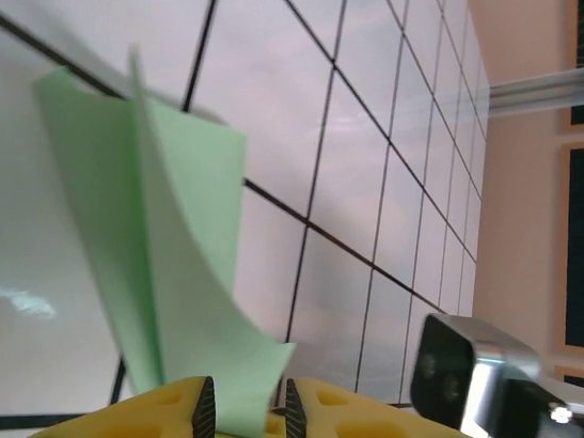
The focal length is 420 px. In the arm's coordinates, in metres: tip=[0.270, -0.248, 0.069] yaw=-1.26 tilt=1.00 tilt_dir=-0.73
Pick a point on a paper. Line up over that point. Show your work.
Paper: pixel (153, 175)
Going straight down, the gripper lands at: (91, 351)
Offset right in the image ≈ 0.018 m
Offset up in the image ≈ 0.055 m
Image right, in the arm's axes = (cos(yaw), sin(yaw)) = (cos(-1.26), sin(-1.26)) = (0.306, -0.952)
Image up, in the arm's axes = (-sin(yaw), cos(yaw)) = (0.952, 0.306)
Move = offset right · image right + offset up · image up = 0.018 · (0.306, -0.952) + 0.055 · (0.952, 0.306) = (0.058, 0.000) m
Target = tip + move = (0.270, -0.248) + (0.058, 0.000) = (0.328, -0.248) m
Distance to move = √(0.058² + 0.000²) = 0.058 m
Lined up before the move (within 0.02 m)? 0.058 ≥ 0.02, so no
